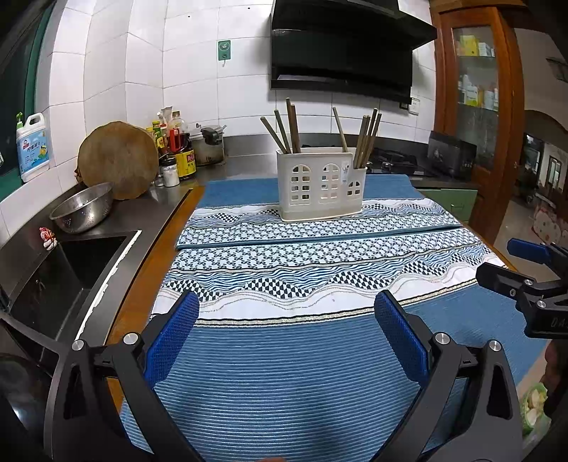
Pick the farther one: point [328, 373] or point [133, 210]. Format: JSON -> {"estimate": "point [133, 210]"}
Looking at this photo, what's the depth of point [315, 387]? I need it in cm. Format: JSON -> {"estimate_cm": 18}
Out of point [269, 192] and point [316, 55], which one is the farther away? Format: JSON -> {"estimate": "point [316, 55]"}
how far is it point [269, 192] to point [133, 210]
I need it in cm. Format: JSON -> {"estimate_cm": 45}
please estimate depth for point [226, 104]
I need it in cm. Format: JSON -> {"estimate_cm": 105}
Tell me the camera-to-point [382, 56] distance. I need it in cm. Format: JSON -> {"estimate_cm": 90}
